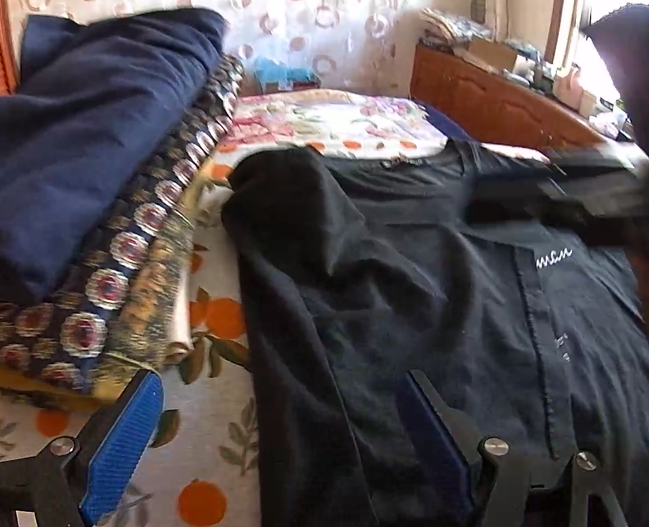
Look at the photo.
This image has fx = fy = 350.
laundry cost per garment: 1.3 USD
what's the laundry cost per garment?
1.3 USD per garment
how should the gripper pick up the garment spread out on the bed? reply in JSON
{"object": "black garment", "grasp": "pinch a loose edge or shoulder", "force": "gentle", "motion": "lift slowly so the fabric doesn't bunch or snag"}
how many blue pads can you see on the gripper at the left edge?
There is one blue pad on the left-edge gripper.
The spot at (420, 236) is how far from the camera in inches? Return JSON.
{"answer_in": 9.1}
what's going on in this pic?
Black grippers with blue pads are over a bed where a black garment is spread out, next to a stack of folded fabrics, with a cluttered wooden surface behind.
